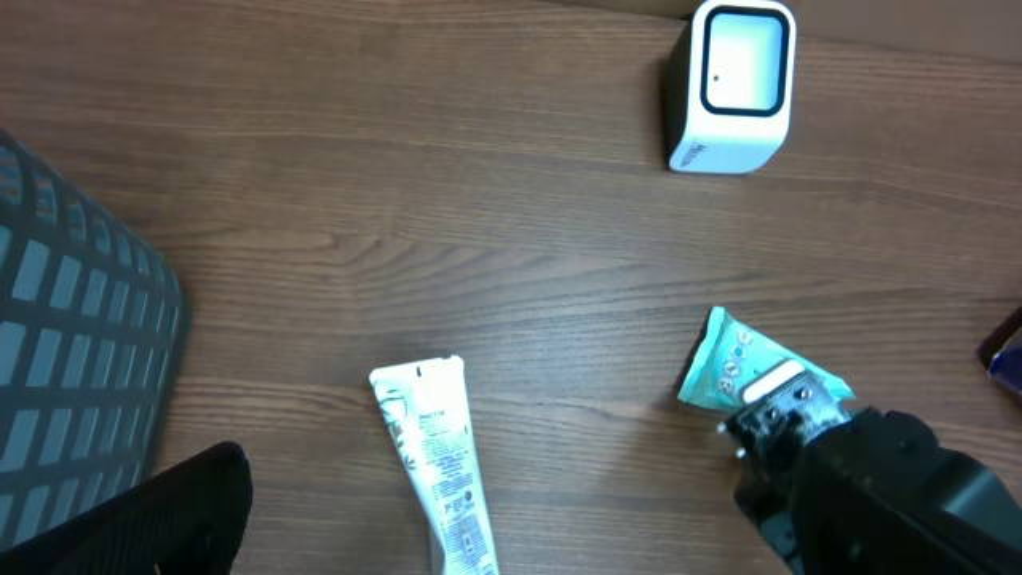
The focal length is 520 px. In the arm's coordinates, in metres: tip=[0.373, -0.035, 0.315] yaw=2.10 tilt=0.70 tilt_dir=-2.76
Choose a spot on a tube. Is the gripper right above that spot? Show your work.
Tube: pixel (417, 388)
Going straight down, the gripper lands at: (461, 428)
Offset right in the picture ≈ -0.034 m
Offset up in the picture ≈ 0.028 m
Picture right, in the arm's axes = (cos(yaw), sin(yaw)) = (cos(2.10), sin(2.10)) = (-0.505, 0.863)
Picture up, in the arm's axes = (-sin(yaw), cos(yaw)) = (-0.863, -0.505)
Move = offset right × picture right + offset up × picture up = -0.034 × (-0.505, 0.863) + 0.028 × (-0.863, -0.505) = (-0.007, -0.043) m
Goal = tip + move = (0.373, -0.035) + (-0.007, -0.043) = (0.366, -0.078) m
Length of the move = √((-0.007)² + (-0.043)²) = 0.044 m
Lined up (within 0.02 m)? 0.044 ≥ 0.02, so no
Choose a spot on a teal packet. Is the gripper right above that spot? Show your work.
Teal packet: pixel (740, 353)
Going straight down, the gripper lands at: (461, 428)
Offset right in the picture ≈ 0.222 m
Offset up in the picture ≈ 0.058 m
Picture right, in the arm's axes = (cos(yaw), sin(yaw)) = (cos(2.10), sin(2.10)) = (-0.505, 0.863)
Picture up, in the arm's axes = (-sin(yaw), cos(yaw)) = (-0.863, -0.505)
Move = offset right × picture right + offset up × picture up = 0.222 × (-0.505, 0.863) + 0.058 × (-0.863, -0.505) = (-0.162, 0.162) m
Goal = tip + move = (0.373, -0.035) + (-0.162, 0.162) = (0.211, 0.127) m
Length of the move = √((-0.162)² + 0.162²) = 0.229 m
Lined up (within 0.02 m)? 0.229 ≥ 0.02, so no
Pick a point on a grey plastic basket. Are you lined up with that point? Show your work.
Grey plastic basket: pixel (93, 305)
Going straight down, the gripper lands at: (461, 428)
Offset right in the picture ≈ -0.196 m
Offset up in the picture ≈ 0.063 m
Picture right, in the arm's axes = (cos(yaw), sin(yaw)) = (cos(2.10), sin(2.10)) = (-0.505, 0.863)
Picture up, in the arm's axes = (-sin(yaw), cos(yaw)) = (-0.863, -0.505)
Move = offset right × picture right + offset up × picture up = -0.196 × (-0.505, 0.863) + 0.063 × (-0.863, -0.505) = (0.045, -0.201) m
Goal = tip + move = (0.373, -0.035) + (0.045, -0.201) = (0.418, -0.236) m
Length of the move = √(0.045² + (-0.201)²) = 0.206 m
Lined up (within 0.02 m)? 0.206 ≥ 0.02, so no
